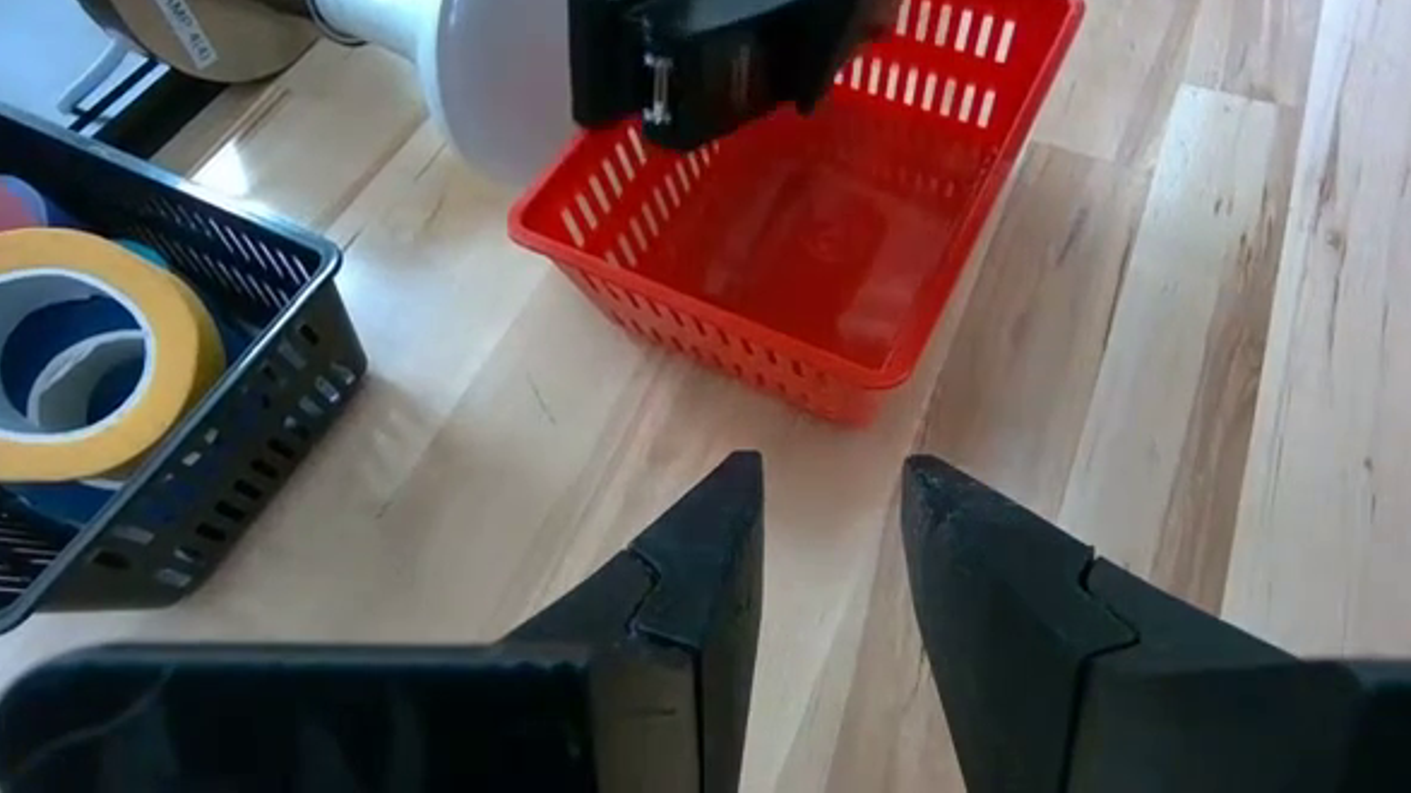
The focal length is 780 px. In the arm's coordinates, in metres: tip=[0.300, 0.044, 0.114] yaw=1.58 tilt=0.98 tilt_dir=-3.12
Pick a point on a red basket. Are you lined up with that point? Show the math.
Red basket: at (770, 248)
Where the gripper would land if it went straight down: (817, 693)
Offset right in the image ≈ -0.010 m
Offset up in the image ≈ 0.143 m
Image right, in the arm's axes = (cos(yaw), sin(yaw)) = (cos(1.58), sin(1.58)) = (-0.009, 1.000)
Image up, in the arm's axes = (-sin(yaw), cos(yaw)) = (-1.000, -0.009)
Move = offset right × image right + offset up × image up = -0.010 × (-0.009, 1.000) + 0.143 × (-1.000, -0.009) = (-0.143, -0.011) m
Goal = tip + move = (0.300, 0.044) + (-0.143, -0.011) = (0.157, 0.033) m
Distance to move = √((-0.143)² + (-0.011)²) = 0.143 m
Lined up (within 0.02 m)? 0.143 ≥ 0.02, so no
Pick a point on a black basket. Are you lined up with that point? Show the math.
Black basket: at (140, 556)
Where the gripper would land if it went straight down: (817, 693)
Offset right in the image ≈ -0.169 m
Offset up in the image ≈ 0.027 m
Image right, in the arm's axes = (cos(yaw), sin(yaw)) = (cos(1.58), sin(1.58)) = (-0.009, 1.000)
Image up, in the arm's axes = (-sin(yaw), cos(yaw)) = (-1.000, -0.009)
Move = offset right × image right + offset up × image up = -0.169 × (-0.009, 1.000) + 0.027 × (-1.000, -0.009) = (-0.025, -0.169) m
Goal = tip + move = (0.300, 0.044) + (-0.025, -0.169) = (0.275, -0.125) m
Distance to move = √((-0.025)² + (-0.169)²) = 0.171 m
Lined up (within 0.02 m)? 0.171 ≥ 0.02, so no
